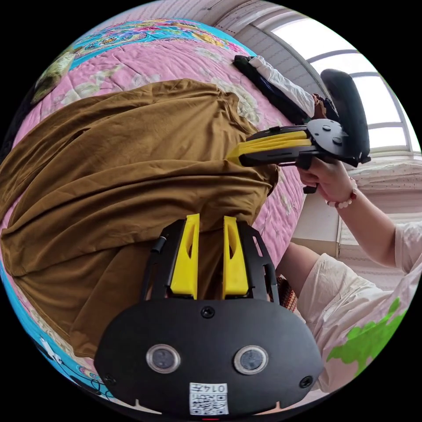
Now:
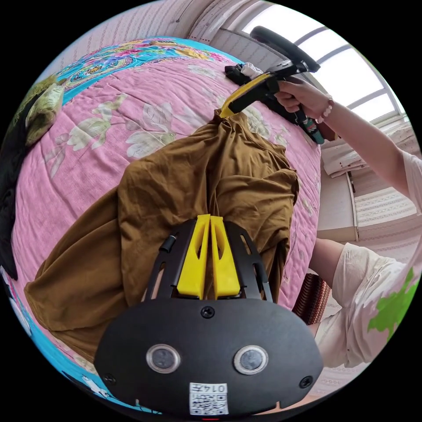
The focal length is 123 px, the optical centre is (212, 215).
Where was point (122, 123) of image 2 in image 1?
[109, 88]
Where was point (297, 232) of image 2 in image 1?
[267, 225]
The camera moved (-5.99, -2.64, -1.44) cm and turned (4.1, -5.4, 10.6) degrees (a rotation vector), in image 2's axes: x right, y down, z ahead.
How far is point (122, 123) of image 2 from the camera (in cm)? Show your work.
Same point in image 1: (109, 88)
Lens distortion: too large to triangulate
Depth ≈ 14.5 cm
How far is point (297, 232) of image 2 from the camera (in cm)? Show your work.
Same point in image 1: (267, 225)
Lens distortion: too large to triangulate
Depth ≈ 26.9 cm
